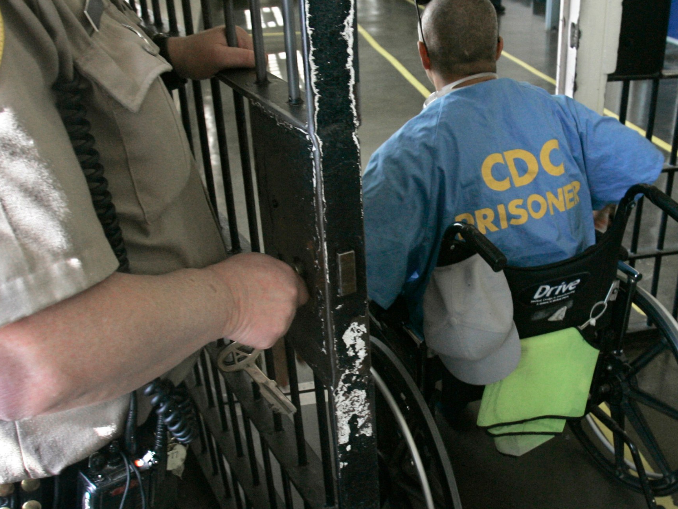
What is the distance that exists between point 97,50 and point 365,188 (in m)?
0.99

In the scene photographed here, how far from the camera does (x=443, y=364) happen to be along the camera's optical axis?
180cm

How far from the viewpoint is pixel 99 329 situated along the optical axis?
2.30 ft

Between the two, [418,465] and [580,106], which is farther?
[580,106]

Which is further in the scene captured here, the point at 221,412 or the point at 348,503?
the point at 221,412

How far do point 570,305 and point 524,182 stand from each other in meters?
0.33

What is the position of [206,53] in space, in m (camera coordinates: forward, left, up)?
(1.13, 0.22, 0.34)

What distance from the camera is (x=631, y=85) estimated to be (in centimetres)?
703

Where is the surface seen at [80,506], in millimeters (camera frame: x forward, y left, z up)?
(1033, 400, -389)

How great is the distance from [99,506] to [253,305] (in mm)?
438

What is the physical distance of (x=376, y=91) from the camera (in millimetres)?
6800

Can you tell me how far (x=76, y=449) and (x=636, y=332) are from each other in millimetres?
2551

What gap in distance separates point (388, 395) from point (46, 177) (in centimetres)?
117

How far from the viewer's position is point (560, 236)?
1.80 metres

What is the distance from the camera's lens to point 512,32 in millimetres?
8885

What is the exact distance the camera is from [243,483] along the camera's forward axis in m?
1.72

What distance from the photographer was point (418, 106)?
6310mm

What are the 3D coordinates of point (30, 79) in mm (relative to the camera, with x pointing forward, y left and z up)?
(686, 317, 180)

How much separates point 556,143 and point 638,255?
3.55 feet

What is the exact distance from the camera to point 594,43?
226 cm

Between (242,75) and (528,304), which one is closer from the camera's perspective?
(242,75)

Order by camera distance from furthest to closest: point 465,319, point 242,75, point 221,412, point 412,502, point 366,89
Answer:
point 366,89 → point 412,502 → point 221,412 → point 465,319 → point 242,75

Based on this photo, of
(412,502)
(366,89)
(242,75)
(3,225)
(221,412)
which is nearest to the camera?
(3,225)
